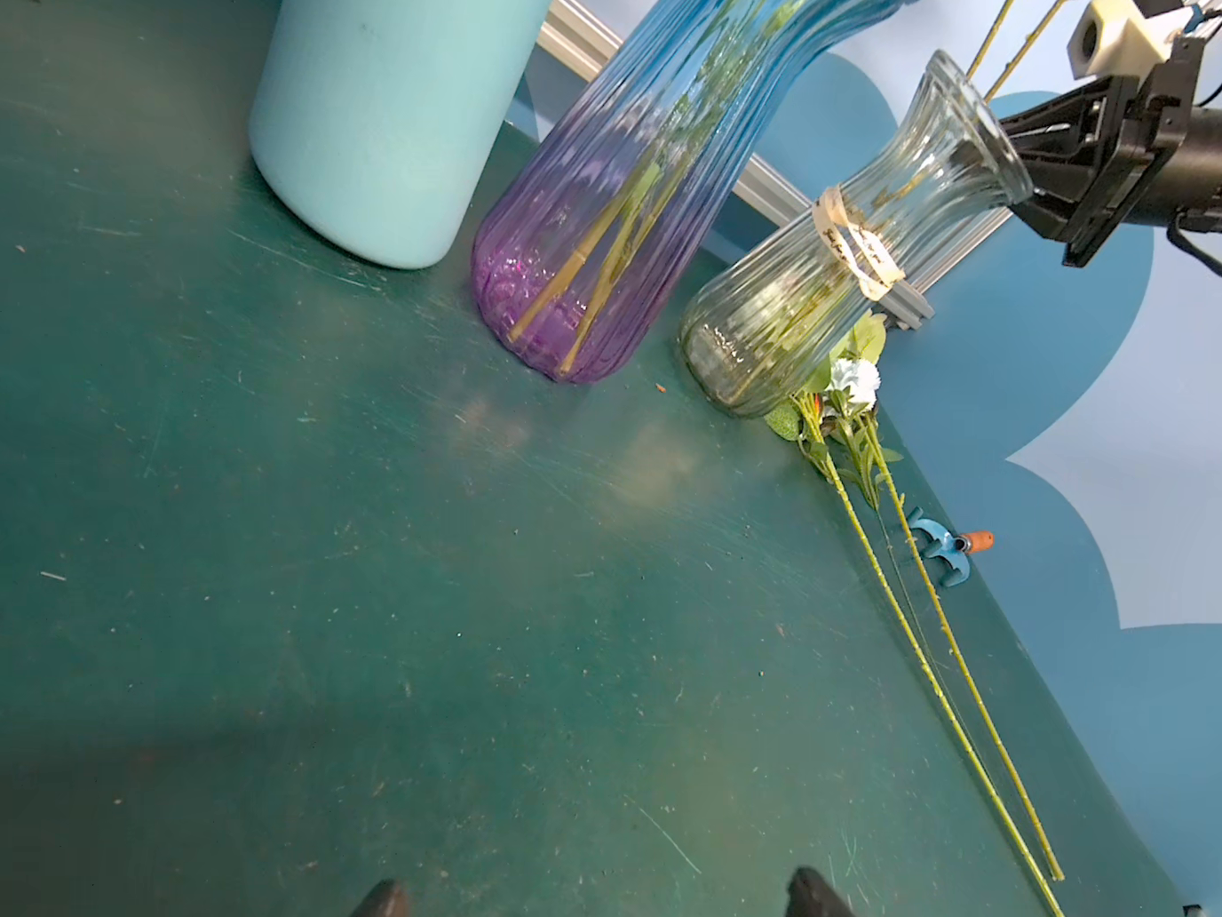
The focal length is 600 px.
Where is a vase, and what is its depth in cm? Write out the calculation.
Location: (594, 230)
Endpoints: (606, 66), (739, 174)
Span in the image = √((739 − 606)² + (174 − 66)²) = 171 px
Actual span ≈ 7.2 cm
Depth = focal length × actual span ÷ span in the image = 600 × 7.2 ÷ 171 = 25.3 cm
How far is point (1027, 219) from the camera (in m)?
0.384
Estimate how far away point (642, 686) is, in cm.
25.8
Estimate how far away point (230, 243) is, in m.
0.235
